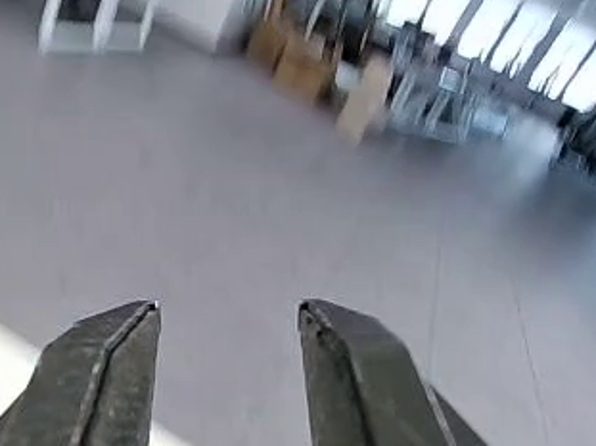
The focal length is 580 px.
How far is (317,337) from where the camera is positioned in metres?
0.08

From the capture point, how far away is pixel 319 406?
79 mm

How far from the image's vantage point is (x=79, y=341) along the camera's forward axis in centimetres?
7.4

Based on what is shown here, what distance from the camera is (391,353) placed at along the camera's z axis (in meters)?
0.07

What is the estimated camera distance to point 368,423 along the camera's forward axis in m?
0.06

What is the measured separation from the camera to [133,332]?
79 mm

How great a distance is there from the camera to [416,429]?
6.3 cm

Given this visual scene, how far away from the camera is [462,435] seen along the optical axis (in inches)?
2.52
